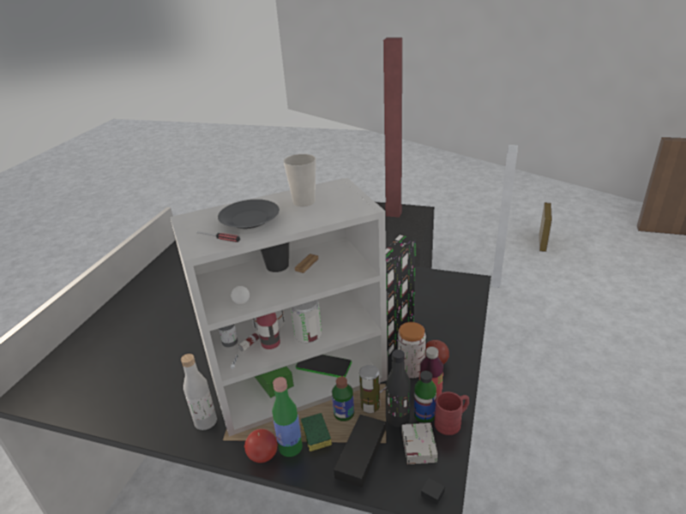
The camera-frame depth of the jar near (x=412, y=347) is 1.44 m.
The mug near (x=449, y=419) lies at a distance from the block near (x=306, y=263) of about 0.53 m.
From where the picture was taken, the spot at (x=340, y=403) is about 1.35 m away.
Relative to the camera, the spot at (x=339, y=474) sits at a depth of 1.22 m.
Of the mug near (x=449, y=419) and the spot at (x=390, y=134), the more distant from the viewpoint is the spot at (x=390, y=134).
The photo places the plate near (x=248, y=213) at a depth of 1.23 m.
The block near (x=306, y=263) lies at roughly 1.34 m from the camera.
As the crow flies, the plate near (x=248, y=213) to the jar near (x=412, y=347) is 0.58 m.
